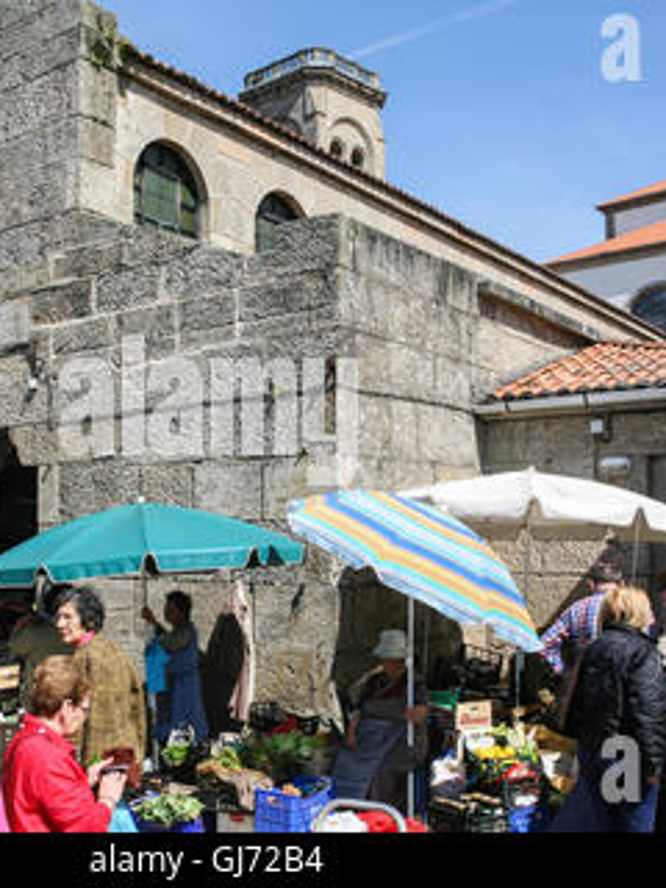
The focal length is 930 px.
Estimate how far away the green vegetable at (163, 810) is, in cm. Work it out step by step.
Edge pixels: (131, 810), (203, 810)
True span ≈ 35.8 cm
Span in the image = 203 - 131 = 72 px
Depth = focal length × true span / span in the image = 930 × 35.8 / 72 = 462.4 cm
